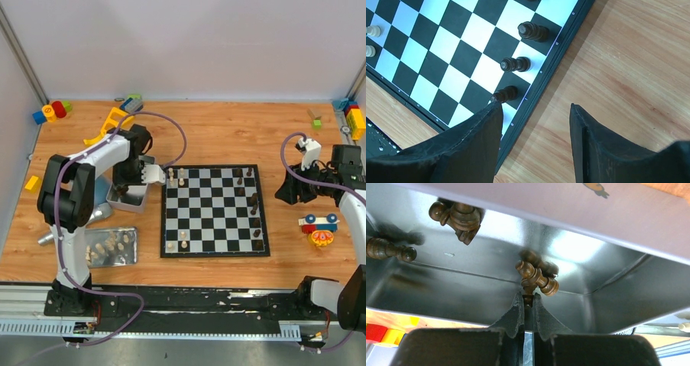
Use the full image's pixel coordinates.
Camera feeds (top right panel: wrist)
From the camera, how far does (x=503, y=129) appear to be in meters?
0.289

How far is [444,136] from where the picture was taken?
9.6cm

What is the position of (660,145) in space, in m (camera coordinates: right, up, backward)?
(0.141, -0.057, -0.246)

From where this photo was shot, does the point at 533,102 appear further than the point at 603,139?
Yes

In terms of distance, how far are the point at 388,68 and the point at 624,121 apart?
1.045 feet

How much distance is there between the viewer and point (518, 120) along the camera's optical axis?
281 millimetres

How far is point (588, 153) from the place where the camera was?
0.273ft

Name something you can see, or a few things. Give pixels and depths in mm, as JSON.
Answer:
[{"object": "board", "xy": [450, 18], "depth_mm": 298}]

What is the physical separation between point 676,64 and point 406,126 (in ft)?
1.206

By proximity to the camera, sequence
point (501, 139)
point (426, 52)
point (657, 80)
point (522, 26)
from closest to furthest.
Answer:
point (522, 26)
point (657, 80)
point (501, 139)
point (426, 52)

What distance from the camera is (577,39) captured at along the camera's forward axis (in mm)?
265

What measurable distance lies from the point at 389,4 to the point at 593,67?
0.941 feet

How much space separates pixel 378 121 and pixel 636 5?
1.322 ft

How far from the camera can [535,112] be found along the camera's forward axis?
29.5 centimetres

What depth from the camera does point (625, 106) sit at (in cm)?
25.5

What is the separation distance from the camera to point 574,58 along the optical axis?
0.884 ft

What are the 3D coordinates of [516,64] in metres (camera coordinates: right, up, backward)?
(-0.011, 0.027, -0.237)

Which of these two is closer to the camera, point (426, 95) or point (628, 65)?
point (628, 65)
